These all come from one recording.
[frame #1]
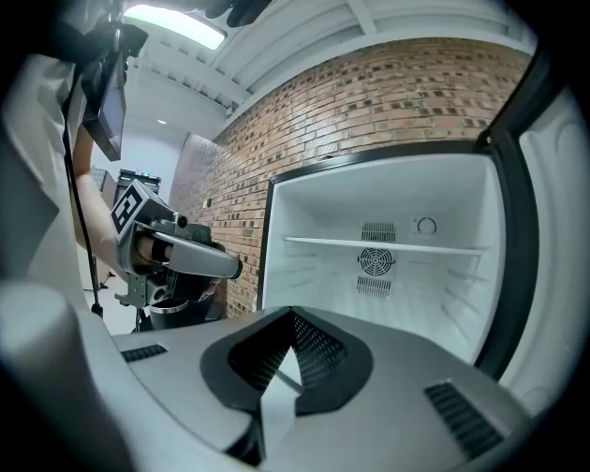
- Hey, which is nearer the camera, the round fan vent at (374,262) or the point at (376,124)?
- The round fan vent at (374,262) is nearer.
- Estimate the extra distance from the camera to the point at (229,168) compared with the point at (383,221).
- Roughly 84.3 centimetres.
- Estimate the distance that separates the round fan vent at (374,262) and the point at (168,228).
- About 43.6 centimetres, straight-line.
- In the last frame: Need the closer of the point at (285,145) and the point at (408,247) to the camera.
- Should be the point at (408,247).
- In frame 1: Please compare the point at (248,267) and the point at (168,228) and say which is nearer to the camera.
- Going with the point at (168,228).
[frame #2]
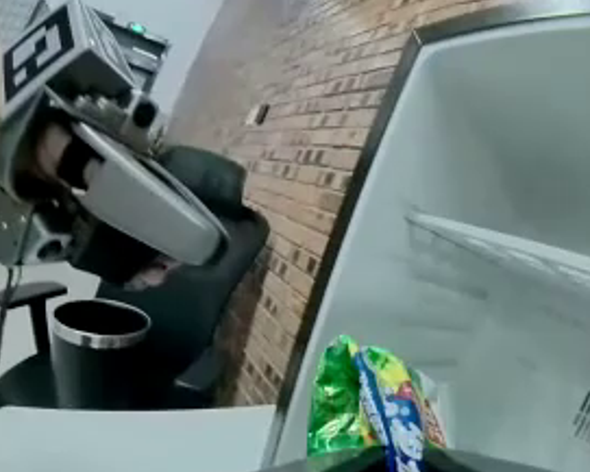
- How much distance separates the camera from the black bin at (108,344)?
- Close to 66.3 centimetres.
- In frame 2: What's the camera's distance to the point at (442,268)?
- Maybe 26.3 centimetres.
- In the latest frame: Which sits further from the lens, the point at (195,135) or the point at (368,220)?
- The point at (195,135) is further.
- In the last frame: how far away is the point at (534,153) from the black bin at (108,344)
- Estimated: 79.2 centimetres.
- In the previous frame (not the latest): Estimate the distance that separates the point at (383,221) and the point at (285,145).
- About 74.2 centimetres.
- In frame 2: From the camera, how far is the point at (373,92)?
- Roughly 87.6 centimetres.
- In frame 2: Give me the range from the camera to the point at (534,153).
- The camera is 23.2 centimetres from the point at (534,153).
